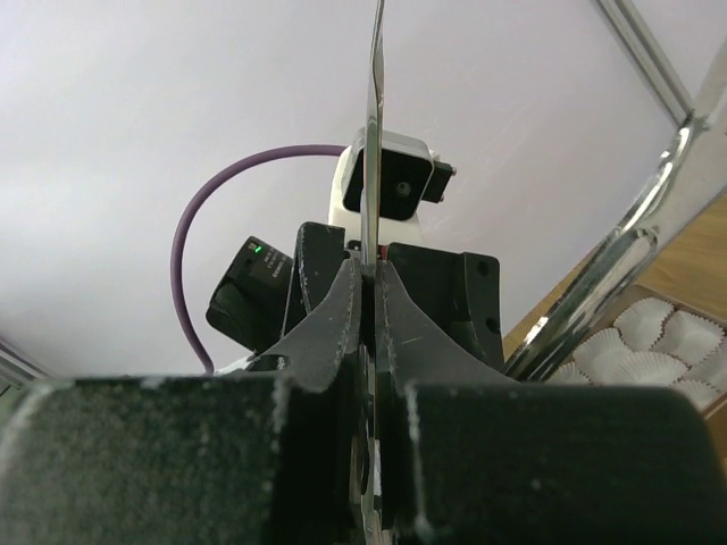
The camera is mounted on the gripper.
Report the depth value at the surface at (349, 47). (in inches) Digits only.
25.7
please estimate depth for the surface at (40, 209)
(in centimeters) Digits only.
62.4
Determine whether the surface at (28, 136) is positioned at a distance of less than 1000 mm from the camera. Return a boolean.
True
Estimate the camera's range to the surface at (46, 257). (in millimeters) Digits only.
638
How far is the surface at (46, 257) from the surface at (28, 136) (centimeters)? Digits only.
16.8
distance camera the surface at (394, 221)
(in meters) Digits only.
0.254
